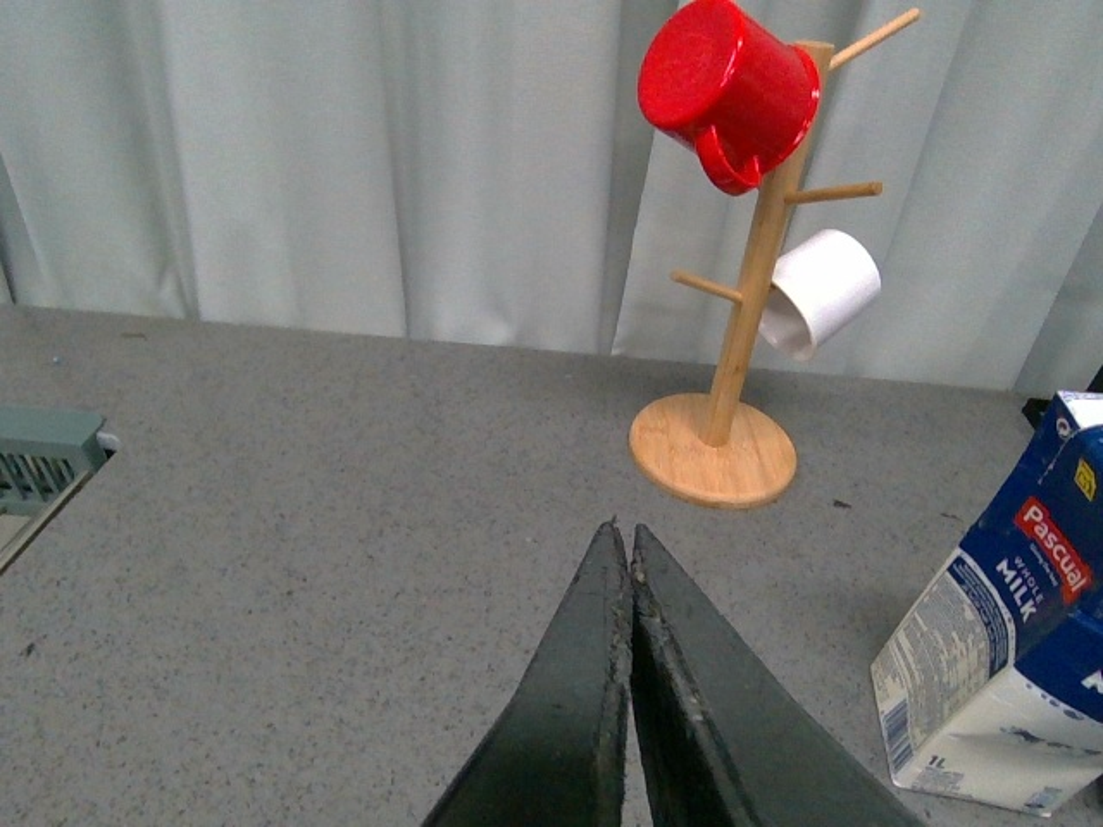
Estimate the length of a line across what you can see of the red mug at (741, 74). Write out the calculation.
Real size: about 6.7 cm
Edge pixels: (678, 140), (776, 39)
Apparent size = sqrt((776 - 678)^2 + (140 - 39)^2) = 141 px
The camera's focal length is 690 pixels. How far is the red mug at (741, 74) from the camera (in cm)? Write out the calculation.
Distance = focal length * real size / apparent size = 690 * 6.7 / 141 = 32.8 cm
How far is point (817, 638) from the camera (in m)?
0.410
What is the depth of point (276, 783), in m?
0.320
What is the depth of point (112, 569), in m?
0.416
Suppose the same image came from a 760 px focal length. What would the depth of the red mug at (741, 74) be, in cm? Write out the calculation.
Distance = focal length * real size / apparent size = 760 * 6.7 / 141 = 36.1 cm
